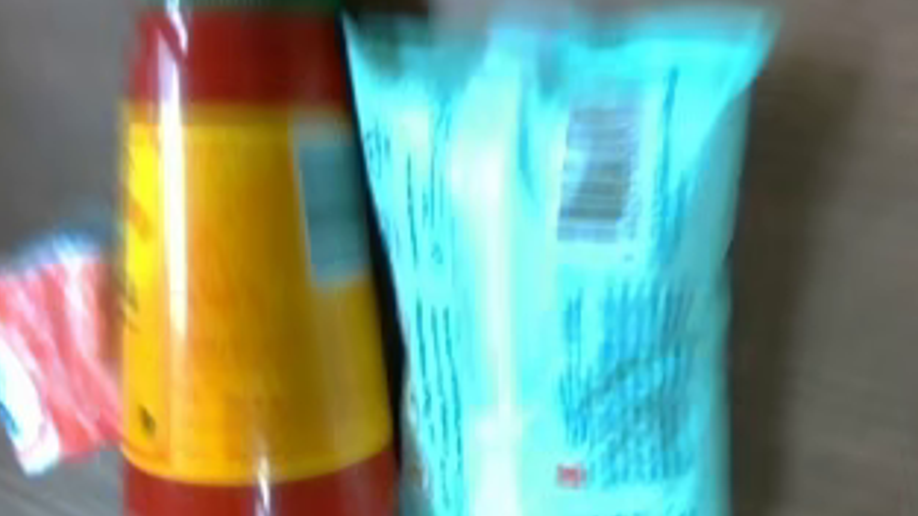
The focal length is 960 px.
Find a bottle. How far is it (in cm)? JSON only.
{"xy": [259, 408], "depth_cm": 19.1}
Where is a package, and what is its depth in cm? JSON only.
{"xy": [36, 297], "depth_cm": 24.1}
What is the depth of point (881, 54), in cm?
16.5
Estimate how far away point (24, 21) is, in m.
0.26
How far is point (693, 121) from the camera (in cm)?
15.4
